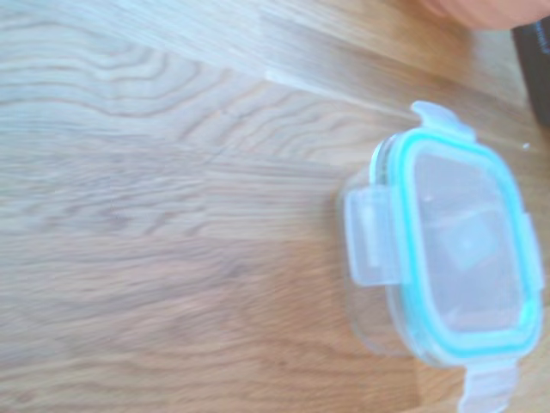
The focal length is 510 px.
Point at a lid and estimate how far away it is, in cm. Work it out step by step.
Pixel: (464, 258)
Edges: (373, 153), (531, 348)
Apparent size = √((531 - 373)² + (348 - 153)²) = 251 px
Physical size ≈ 14.5 cm
Distance from the camera = focal length · physical size / apparent size = 510 · 14.5 / 251 = 29.5 cm
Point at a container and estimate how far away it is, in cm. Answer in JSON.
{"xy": [375, 325], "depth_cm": 29.3}
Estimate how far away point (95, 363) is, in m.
0.21
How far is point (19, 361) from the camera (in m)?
0.19
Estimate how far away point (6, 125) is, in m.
0.21
